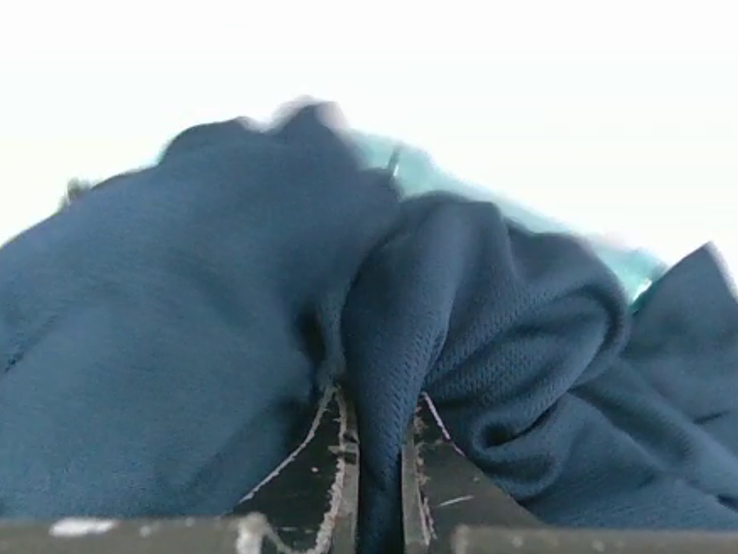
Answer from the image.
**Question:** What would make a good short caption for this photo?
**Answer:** Gripper pinching dark blue fabric

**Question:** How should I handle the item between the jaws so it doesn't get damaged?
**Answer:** Grip the fabric gently and lift it slowly so it doesn't snag or stretch.

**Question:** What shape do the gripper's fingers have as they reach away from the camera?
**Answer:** Tapered, narrowing toward the tips

**Question:** Is point [193, 411] nearer the camera than point [588, 494], or is it the reverse?
**Answer:** Point [193, 411]

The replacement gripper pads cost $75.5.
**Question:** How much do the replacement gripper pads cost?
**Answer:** The replacement gripper pads cost $75.5.

